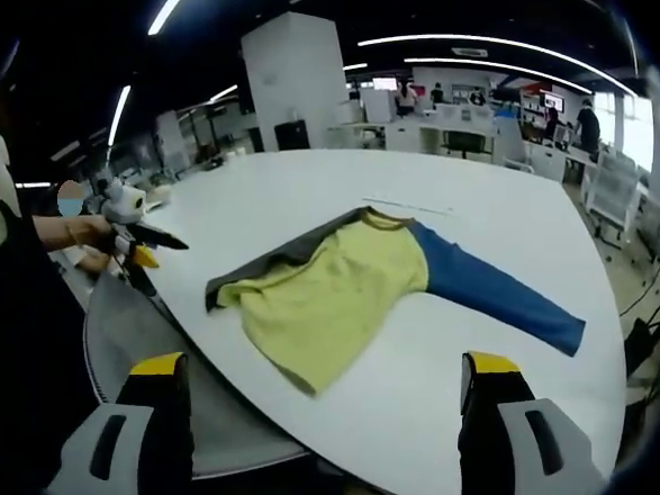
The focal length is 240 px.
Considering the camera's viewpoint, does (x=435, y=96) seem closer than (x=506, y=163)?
No

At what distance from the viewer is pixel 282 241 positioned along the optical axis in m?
0.557

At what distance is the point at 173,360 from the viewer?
0.081 meters

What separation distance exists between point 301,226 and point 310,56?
3136mm

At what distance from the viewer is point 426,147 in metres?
2.344

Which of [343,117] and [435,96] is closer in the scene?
[343,117]

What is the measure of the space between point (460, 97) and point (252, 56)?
18.278ft

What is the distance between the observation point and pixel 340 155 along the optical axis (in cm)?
118.1

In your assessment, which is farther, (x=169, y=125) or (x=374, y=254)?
(x=169, y=125)

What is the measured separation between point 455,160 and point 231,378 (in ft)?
3.693

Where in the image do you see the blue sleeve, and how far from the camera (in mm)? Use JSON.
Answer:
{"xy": [496, 293], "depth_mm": 318}

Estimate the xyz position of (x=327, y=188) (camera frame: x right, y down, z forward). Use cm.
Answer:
(-0.7, -20.2, 79.8)

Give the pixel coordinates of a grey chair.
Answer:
(136, 354)

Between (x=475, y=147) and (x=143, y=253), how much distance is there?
3.414m

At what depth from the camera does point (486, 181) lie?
702 mm

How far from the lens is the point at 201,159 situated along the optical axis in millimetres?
5097

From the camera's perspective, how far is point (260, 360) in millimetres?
301

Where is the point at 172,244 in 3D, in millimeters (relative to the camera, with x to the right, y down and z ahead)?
(-306, -7, 392)

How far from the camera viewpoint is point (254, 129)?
348.3 cm
